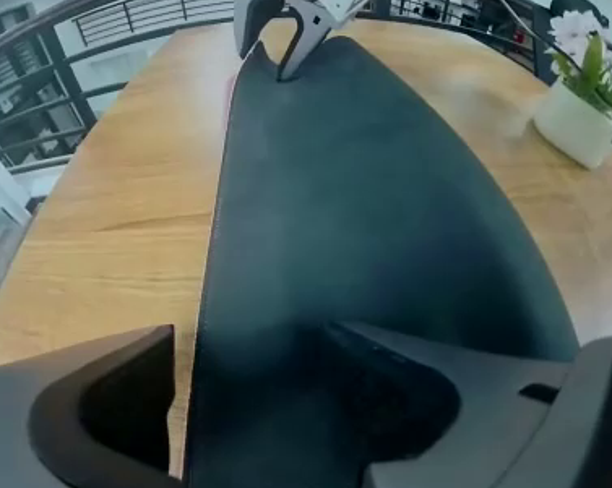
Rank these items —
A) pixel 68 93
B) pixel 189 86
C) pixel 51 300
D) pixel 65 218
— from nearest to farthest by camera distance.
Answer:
1. pixel 51 300
2. pixel 65 218
3. pixel 189 86
4. pixel 68 93

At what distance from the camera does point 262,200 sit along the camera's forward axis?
0.537 feet

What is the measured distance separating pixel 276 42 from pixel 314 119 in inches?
13.94

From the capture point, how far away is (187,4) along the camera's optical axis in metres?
4.10

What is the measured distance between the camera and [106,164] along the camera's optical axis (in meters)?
0.18

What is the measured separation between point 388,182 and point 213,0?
7.79 m

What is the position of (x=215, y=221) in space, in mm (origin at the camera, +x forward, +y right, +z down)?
(155, -60, -15)

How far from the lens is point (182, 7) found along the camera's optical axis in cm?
413.3

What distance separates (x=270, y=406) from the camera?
10.2cm

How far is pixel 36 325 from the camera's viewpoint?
9.7cm

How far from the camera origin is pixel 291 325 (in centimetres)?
10.9

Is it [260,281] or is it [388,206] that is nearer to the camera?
[260,281]

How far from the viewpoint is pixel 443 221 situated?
0.558ft

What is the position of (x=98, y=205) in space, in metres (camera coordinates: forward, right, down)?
(0.154, -0.168, -0.028)

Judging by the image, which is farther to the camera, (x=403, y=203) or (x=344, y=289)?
(x=403, y=203)

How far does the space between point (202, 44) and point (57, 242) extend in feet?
1.74

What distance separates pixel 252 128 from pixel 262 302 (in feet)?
0.56

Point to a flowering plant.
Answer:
(581,94)
